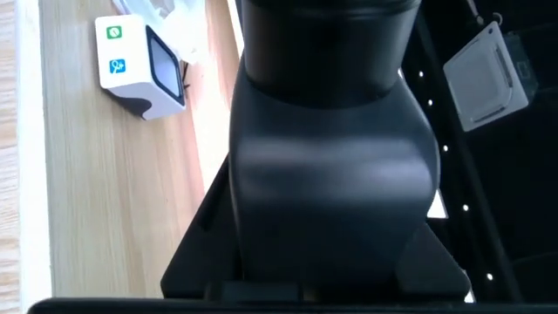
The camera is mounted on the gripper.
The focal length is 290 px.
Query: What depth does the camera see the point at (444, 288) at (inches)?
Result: Around 2.6 in.
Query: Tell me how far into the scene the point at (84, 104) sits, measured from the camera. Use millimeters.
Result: Around 301 mm.
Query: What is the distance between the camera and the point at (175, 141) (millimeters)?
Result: I'd say 575 mm.
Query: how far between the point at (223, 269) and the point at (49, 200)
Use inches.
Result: They're about 9.1 in apart.
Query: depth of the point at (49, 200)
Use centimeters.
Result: Close to 23.0 cm.
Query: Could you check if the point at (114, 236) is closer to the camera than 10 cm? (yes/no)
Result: no
